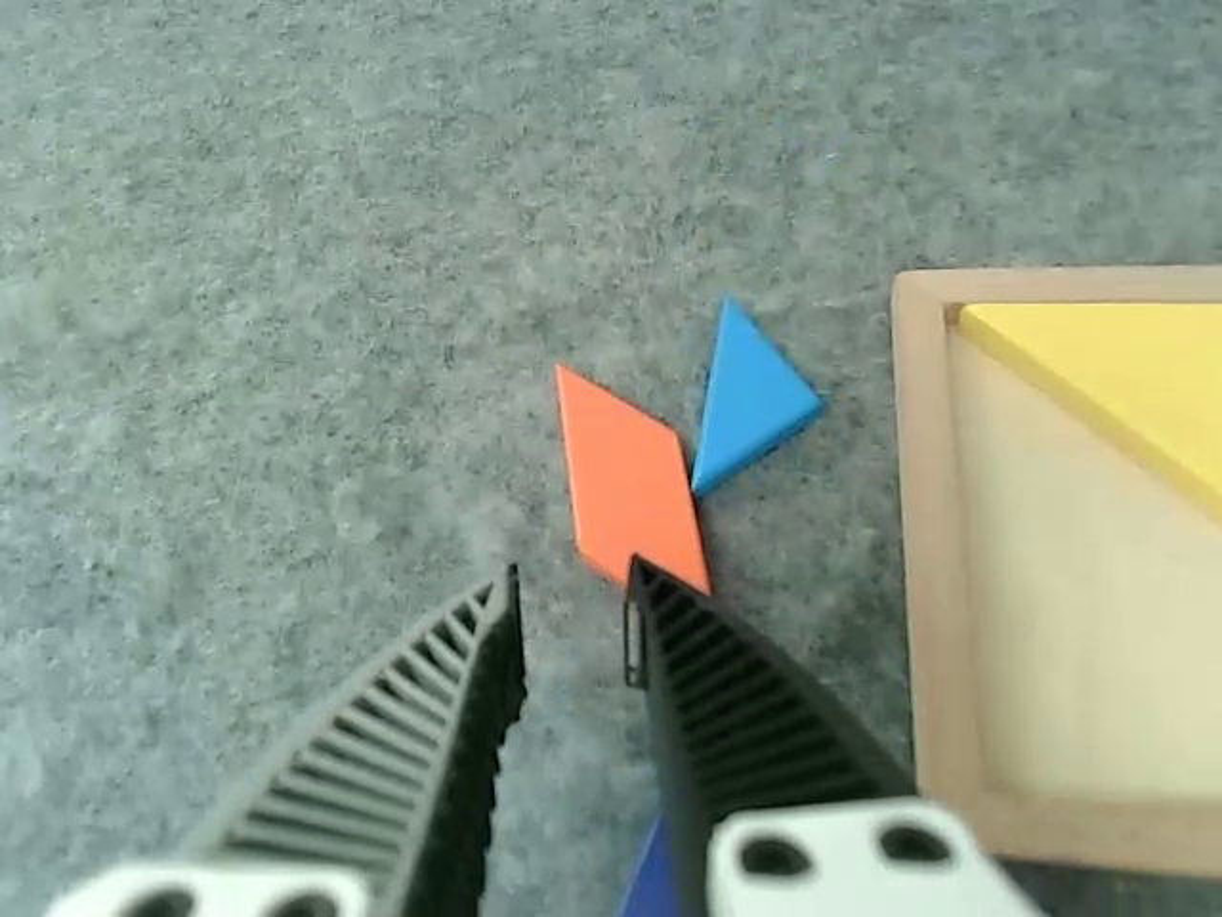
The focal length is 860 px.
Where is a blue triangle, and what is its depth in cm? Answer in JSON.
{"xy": [749, 392], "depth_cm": 18.7}
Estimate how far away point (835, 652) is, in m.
0.169
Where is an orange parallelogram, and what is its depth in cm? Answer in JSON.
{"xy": [629, 480], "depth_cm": 18.4}
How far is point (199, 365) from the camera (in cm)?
22.2
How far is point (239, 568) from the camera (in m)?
0.195
